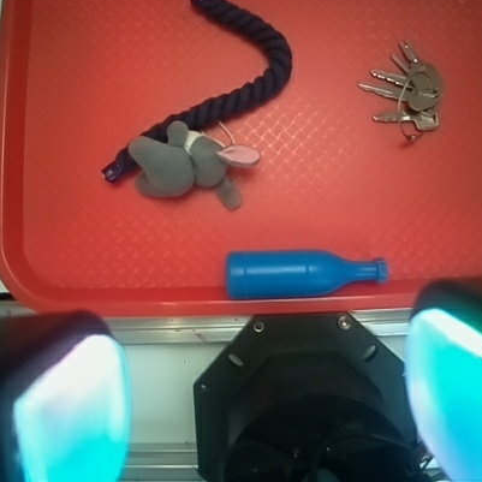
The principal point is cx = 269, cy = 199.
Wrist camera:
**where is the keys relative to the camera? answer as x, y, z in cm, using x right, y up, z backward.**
(11.0, 7.8, -30.3)

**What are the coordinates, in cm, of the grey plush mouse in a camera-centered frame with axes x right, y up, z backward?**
(-6.3, 2.4, -27.7)

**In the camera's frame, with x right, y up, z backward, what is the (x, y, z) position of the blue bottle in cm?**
(2.1, -5.1, -26.9)

